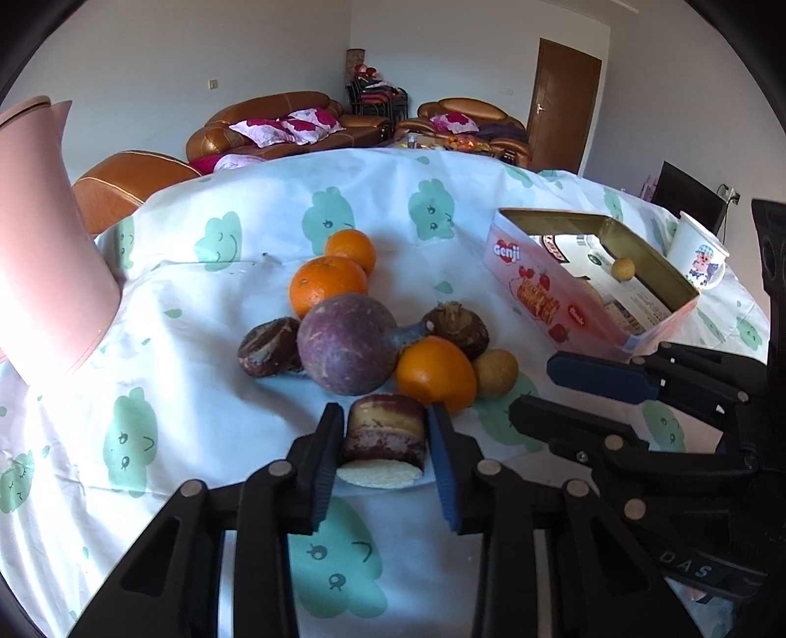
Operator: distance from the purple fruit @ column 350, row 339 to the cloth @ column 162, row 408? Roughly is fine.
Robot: 11 cm
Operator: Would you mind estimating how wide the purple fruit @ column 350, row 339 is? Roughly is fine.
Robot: 4 cm
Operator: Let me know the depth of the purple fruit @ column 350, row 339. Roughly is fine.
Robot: 12 cm
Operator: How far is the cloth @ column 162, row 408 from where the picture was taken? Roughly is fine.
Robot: 13 cm
